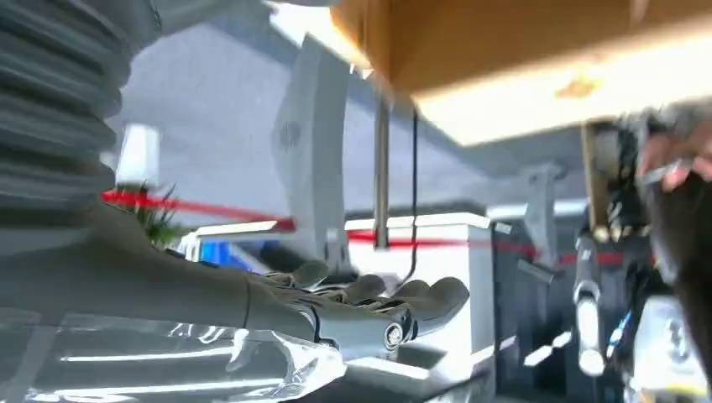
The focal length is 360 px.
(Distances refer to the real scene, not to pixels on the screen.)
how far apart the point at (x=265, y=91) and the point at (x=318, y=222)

127 cm

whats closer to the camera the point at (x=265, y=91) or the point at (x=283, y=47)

the point at (x=283, y=47)

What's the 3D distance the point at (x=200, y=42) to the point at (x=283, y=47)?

38 cm

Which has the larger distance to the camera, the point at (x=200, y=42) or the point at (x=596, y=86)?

the point at (x=200, y=42)

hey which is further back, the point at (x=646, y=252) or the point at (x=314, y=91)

the point at (x=646, y=252)

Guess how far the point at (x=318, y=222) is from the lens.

123 cm

